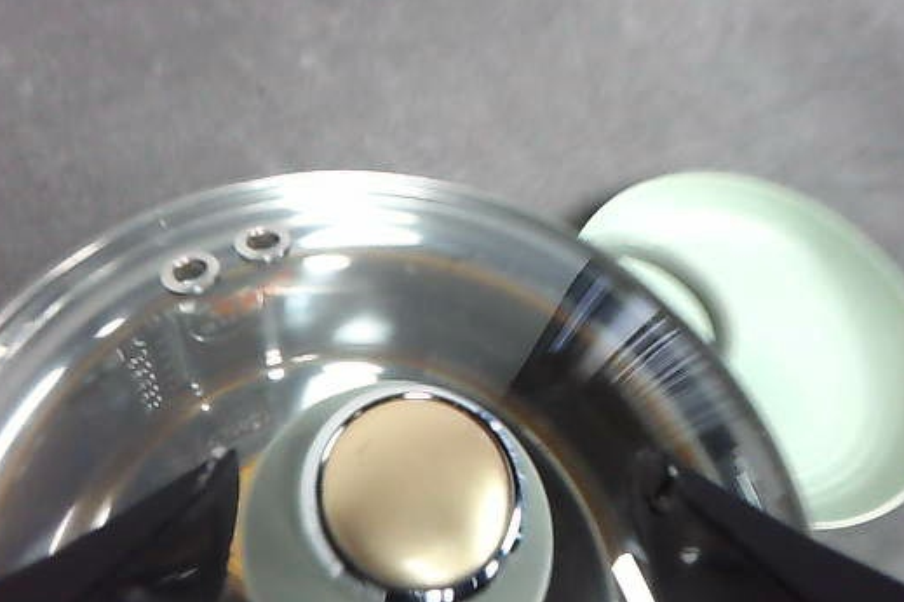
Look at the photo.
1. Would a ruler show the knob at <415, 498> as wider than 60 mm? True or false?
False.
